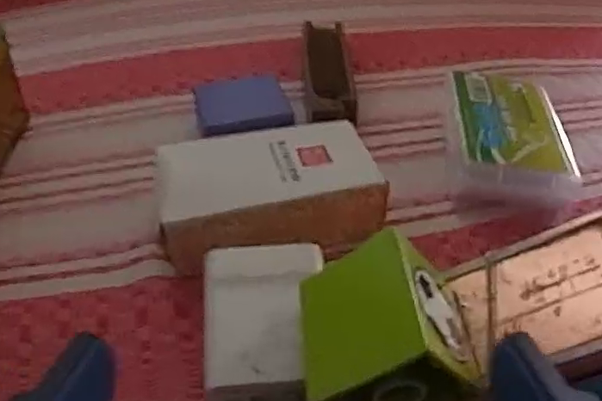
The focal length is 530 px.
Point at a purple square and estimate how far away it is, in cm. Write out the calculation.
Position in the image: (240, 106)
Opposite edges: (195, 111), (289, 99)
Apparent size = √((289 − 195)² + (111 − 99)²) = 95 px
Physical size ≈ 4.1 cm
Depth = focal length × physical size ÷ apparent size = 530 × 4.1 ÷ 95 = 22.9 cm
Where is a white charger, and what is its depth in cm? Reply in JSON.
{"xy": [252, 330], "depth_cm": 14.1}
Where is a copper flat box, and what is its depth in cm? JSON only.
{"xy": [557, 287], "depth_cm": 12.4}
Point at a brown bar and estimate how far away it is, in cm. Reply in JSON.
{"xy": [326, 69], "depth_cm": 25.9}
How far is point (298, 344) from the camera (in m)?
0.137
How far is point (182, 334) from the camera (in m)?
0.161
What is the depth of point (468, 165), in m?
0.193
